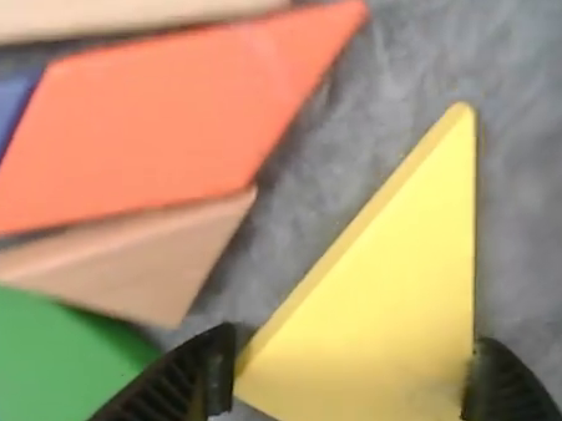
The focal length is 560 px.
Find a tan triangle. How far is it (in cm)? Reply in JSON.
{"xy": [121, 258], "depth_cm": 10.2}
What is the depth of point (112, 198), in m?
0.098
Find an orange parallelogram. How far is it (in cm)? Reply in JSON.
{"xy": [166, 125], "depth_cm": 9.2}
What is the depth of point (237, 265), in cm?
11.2
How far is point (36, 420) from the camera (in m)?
0.121
